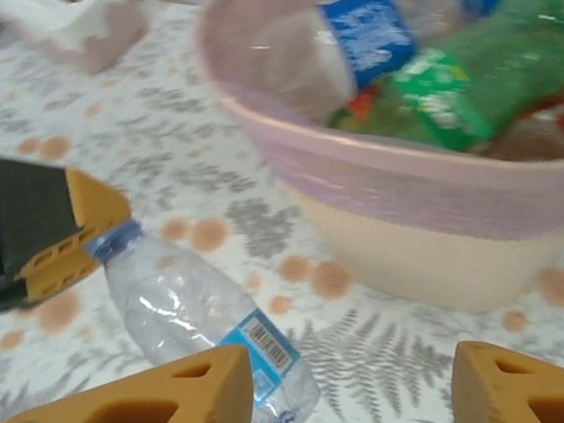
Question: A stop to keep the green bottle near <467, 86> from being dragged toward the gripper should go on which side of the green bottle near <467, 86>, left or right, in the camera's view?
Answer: Left.

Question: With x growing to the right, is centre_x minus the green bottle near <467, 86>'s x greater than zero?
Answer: No.

